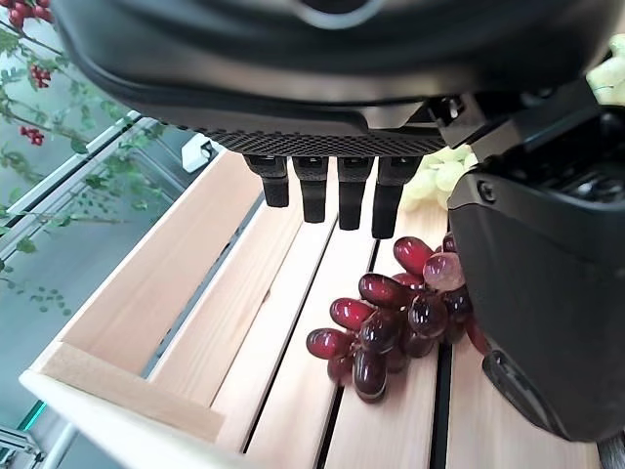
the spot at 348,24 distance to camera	4 centimetres
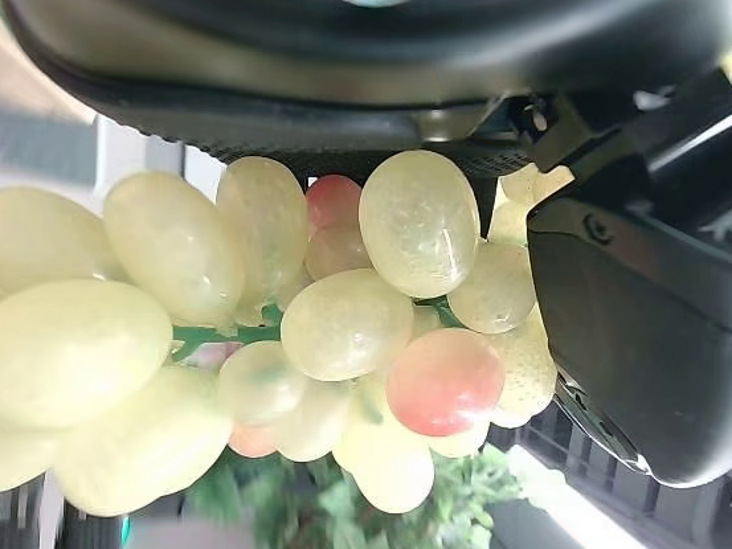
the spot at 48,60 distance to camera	5 centimetres
